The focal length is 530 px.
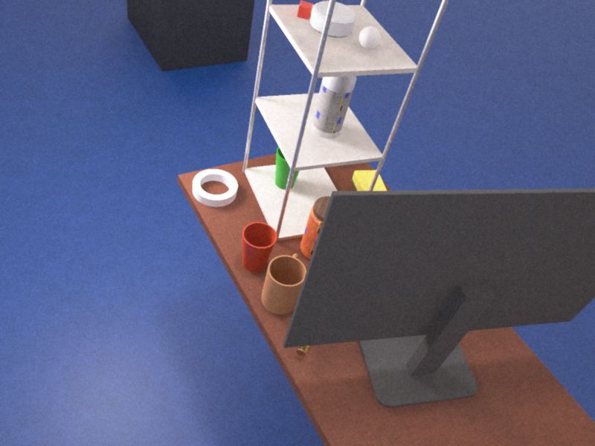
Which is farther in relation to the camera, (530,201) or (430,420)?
(430,420)

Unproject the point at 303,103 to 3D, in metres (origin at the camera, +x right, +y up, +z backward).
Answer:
(0.013, 0.279, -1.229)

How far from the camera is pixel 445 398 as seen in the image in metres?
1.02

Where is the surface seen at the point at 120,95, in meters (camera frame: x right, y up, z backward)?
(-0.866, 0.625, -2.581)

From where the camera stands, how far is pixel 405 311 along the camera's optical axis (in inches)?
35.27

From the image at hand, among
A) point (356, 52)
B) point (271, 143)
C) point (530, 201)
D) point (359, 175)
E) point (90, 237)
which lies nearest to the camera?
point (530, 201)

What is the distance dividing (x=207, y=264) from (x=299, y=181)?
29.45 inches

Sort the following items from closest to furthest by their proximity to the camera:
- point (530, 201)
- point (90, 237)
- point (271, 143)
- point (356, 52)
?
point (530, 201)
point (356, 52)
point (90, 237)
point (271, 143)

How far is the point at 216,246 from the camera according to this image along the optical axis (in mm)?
1206

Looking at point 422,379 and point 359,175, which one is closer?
point 422,379

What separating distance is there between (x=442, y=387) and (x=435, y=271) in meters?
0.34

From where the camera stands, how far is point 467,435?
991 mm

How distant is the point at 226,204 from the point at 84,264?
2.841 feet

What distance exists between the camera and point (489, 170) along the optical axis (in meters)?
2.72

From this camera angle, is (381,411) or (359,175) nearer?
(381,411)

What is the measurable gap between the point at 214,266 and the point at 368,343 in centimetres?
101.8

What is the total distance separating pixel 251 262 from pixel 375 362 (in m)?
0.33

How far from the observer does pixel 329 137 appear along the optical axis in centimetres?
115.4

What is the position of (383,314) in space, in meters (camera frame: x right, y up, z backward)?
(0.145, -0.154, -0.888)

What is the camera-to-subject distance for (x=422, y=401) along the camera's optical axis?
1012mm

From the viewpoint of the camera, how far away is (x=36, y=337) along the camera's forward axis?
65.61 inches

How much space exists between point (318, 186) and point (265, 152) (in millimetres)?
1161

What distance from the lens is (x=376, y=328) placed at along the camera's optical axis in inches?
36.34
